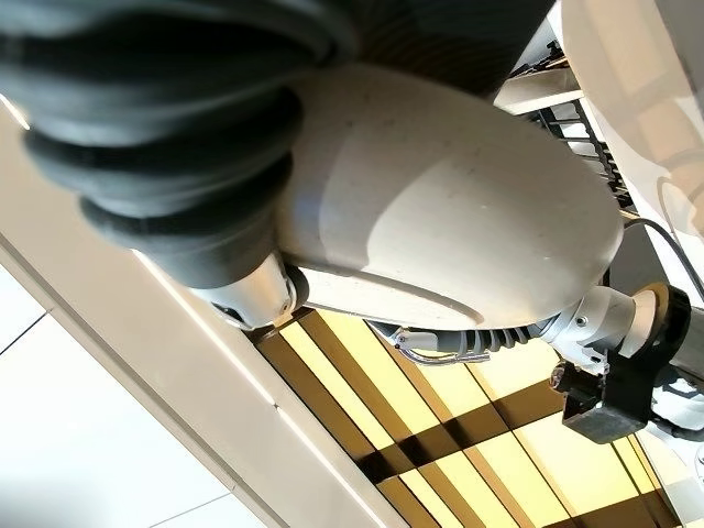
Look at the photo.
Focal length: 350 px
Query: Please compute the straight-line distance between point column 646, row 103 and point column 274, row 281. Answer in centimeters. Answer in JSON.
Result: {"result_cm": 38.1}
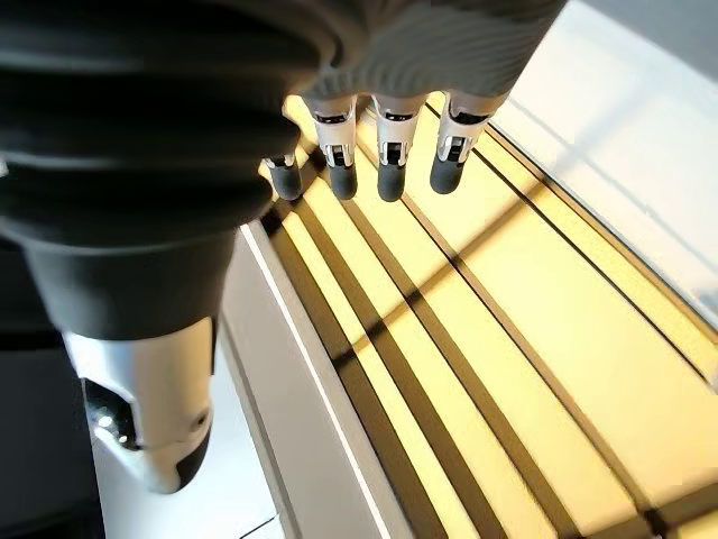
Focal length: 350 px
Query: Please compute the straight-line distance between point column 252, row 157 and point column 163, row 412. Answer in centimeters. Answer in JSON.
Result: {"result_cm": 5.5}
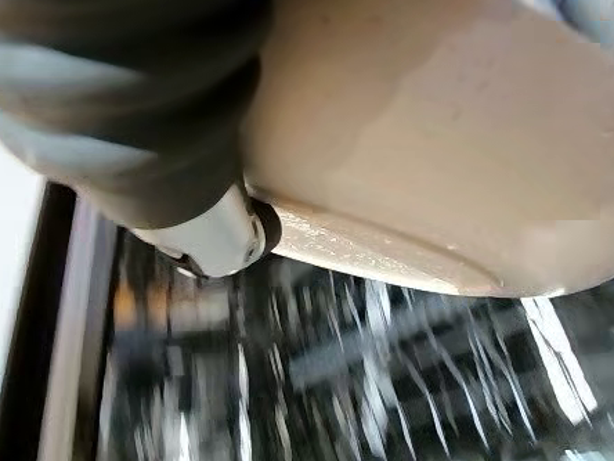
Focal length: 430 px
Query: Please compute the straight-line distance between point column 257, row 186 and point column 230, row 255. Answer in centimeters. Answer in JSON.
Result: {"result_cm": 2.2}
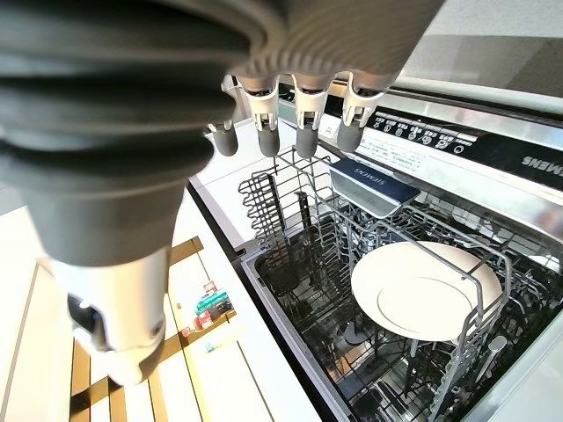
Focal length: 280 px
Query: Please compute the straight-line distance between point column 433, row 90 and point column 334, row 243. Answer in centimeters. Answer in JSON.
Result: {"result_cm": 48.2}
